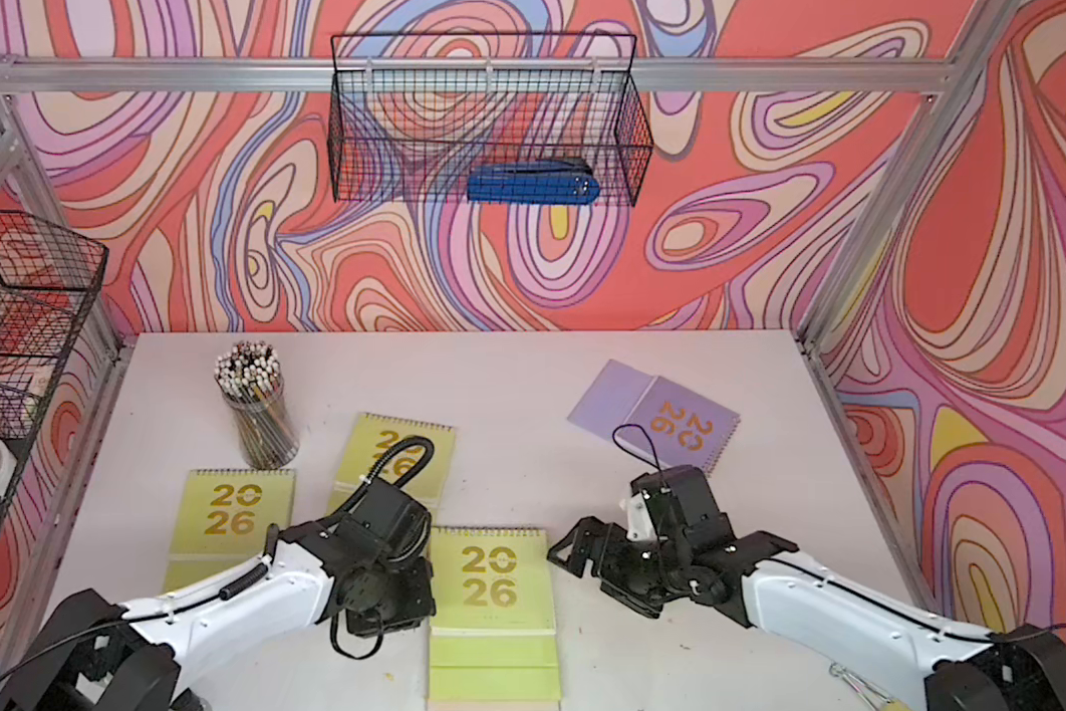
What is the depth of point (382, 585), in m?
0.735
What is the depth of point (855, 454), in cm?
114.0
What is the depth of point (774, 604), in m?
0.598
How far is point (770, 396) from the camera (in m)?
1.144
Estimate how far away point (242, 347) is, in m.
0.963
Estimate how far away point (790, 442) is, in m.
1.090
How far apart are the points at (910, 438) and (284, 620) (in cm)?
90.6
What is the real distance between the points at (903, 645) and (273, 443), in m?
0.762
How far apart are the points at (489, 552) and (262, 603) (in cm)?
43.2
